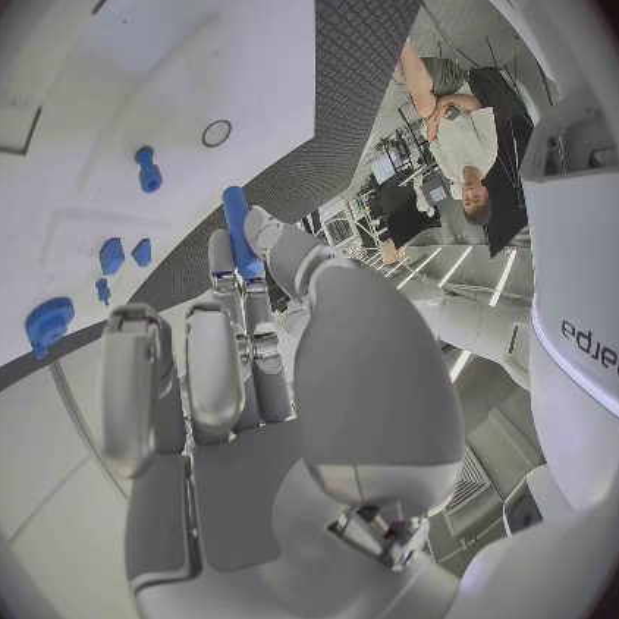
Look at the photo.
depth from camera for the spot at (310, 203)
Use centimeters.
Looks like 45.1 cm.
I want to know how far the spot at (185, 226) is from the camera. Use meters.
Approximately 0.189 m.
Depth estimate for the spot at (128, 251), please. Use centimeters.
Looks like 13.8 cm.
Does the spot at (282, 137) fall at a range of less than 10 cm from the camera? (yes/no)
No
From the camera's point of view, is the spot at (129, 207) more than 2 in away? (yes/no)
Yes
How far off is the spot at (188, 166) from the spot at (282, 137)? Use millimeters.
I'd say 92 mm.
